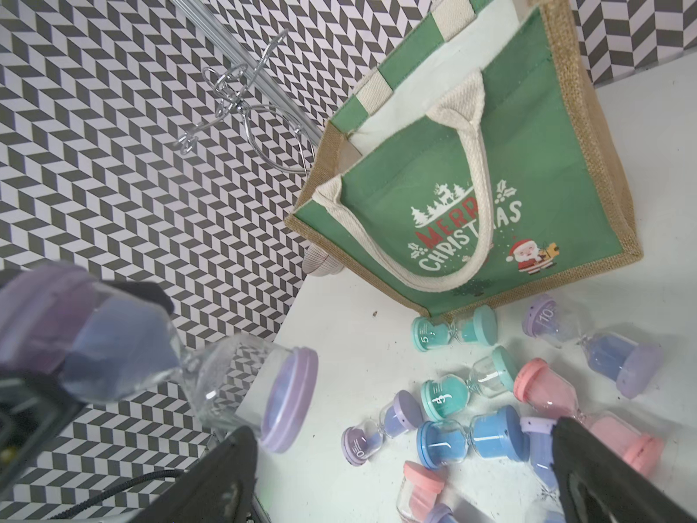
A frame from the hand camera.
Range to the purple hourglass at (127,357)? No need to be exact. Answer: Around 102 mm.
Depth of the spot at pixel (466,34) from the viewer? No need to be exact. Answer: Around 295 mm.
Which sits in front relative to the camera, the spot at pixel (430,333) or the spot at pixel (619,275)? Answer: The spot at pixel (619,275).
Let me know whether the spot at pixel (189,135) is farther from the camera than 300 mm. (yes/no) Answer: Yes.
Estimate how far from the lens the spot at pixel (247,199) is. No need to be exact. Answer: Around 749 mm.
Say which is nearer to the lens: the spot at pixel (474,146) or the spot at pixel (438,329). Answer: The spot at pixel (474,146).
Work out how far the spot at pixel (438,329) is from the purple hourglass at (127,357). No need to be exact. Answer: Around 321 mm.
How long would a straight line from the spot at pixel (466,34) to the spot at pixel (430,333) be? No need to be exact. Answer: Around 310 mm.
